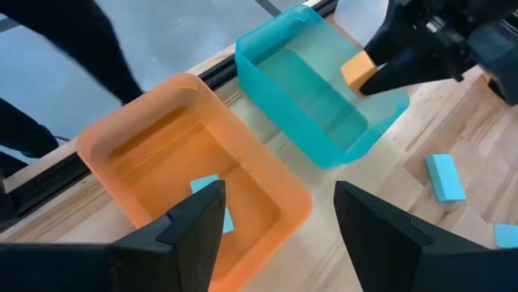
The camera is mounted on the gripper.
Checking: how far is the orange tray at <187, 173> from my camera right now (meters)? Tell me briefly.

Looks like 0.289 m.

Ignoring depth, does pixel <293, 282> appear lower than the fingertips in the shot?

Yes.

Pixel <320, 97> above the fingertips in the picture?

Yes.

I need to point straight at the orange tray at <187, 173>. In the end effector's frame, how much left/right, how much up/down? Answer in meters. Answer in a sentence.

You'd move 0.092 m left and 0.070 m down.

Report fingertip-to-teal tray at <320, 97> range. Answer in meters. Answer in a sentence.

It's 0.277 m.

